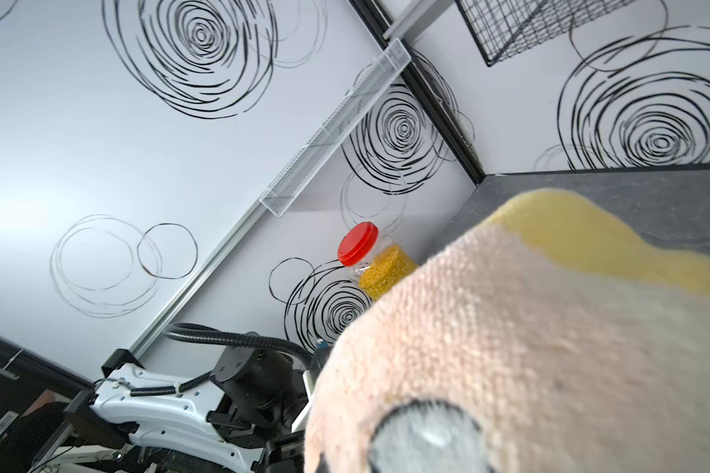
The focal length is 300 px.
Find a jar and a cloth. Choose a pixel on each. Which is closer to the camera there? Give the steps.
Jar: pixel (376, 261), depth ~ 66.6 cm
Cloth: pixel (547, 362), depth ~ 5.8 cm
Comparison: 5.8 < 66.6
Closer to the camera: cloth
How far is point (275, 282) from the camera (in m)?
0.771
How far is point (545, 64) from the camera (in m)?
0.538
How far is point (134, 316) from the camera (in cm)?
67.7
